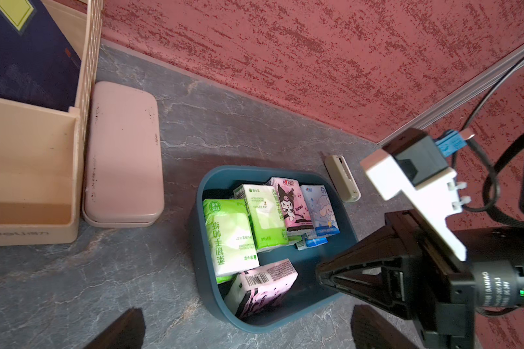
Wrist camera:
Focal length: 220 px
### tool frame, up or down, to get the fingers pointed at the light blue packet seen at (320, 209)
down

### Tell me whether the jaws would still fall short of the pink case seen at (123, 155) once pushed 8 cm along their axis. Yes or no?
Yes.

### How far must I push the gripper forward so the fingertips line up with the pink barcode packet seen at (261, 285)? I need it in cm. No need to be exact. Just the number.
10

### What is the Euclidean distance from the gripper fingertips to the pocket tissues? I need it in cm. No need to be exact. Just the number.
17

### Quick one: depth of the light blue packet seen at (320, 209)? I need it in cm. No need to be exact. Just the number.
32

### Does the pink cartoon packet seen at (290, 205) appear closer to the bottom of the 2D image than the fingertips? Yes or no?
No.

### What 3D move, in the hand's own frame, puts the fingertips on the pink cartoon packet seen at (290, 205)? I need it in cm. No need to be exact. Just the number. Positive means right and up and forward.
6, -6, 19

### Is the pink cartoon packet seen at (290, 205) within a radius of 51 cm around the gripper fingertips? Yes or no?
Yes.

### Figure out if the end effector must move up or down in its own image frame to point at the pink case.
up

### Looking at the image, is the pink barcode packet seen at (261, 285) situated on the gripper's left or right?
right

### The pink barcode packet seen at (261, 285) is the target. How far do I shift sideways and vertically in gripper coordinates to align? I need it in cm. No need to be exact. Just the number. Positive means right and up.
1, -9

